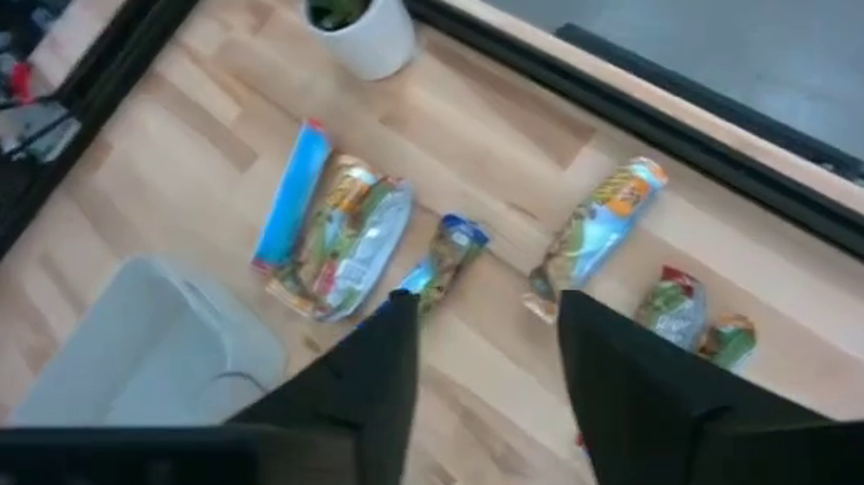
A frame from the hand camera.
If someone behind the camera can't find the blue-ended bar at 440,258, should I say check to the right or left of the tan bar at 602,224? Left
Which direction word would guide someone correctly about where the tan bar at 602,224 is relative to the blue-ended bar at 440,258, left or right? Right
